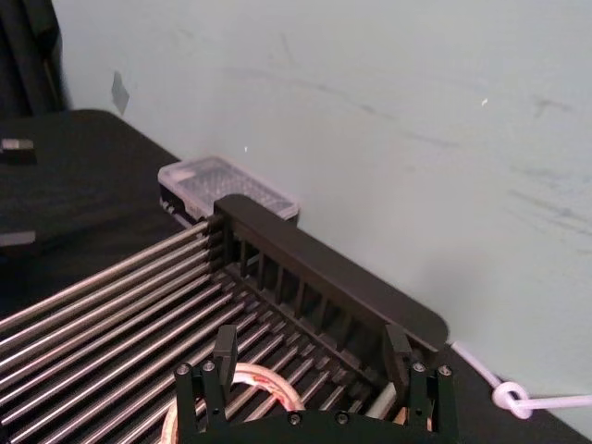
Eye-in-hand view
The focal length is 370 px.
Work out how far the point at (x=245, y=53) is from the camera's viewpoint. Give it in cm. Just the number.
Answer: 40.0
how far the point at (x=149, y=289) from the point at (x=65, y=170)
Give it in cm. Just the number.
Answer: 32.3
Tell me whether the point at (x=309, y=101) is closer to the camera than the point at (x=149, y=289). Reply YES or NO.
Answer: NO
